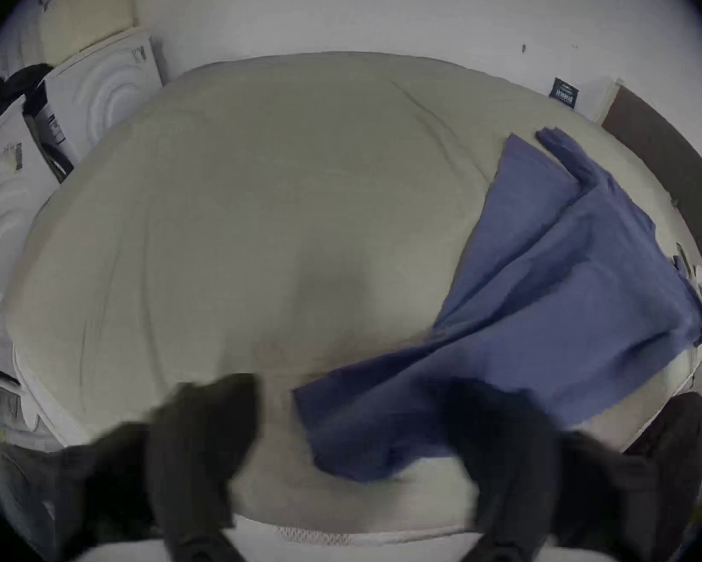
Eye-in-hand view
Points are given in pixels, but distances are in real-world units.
Prompt: Work out how far pixel (466, 207) is from pixel (231, 234). Answer in a sentence.
Response: It's about 19.6 centimeters.

Prompt: Between pixel (369, 137) and pixel (324, 139), what's the distance? Tell me briefly.
Response: About 5.1 centimeters, straight-line.

Prompt: Please tell me whether pixel (466, 207) or pixel (369, 137) is farther from the camera. Tell me briefly.
Response: Pixel (369, 137), I'd say.

Prompt: Give the range difference of pixel (324, 139) relative to pixel (313, 192). Tell me briefly.
Response: by 4.2 centimeters

Prompt: From the camera's point of view, is pixel (362, 487) or pixel (231, 234) farther away? Tell me briefly.
Response: Probably pixel (231, 234).

Prompt: Estimate the distance that separates pixel (362, 487) and pixel (313, 192). Tell me briefly.
Response: Straight line: 21.3 centimeters.

Prompt: From where this photo was taken, how far away is pixel (401, 277)? Tell me briefly.
Response: Roughly 15.7 centimeters.

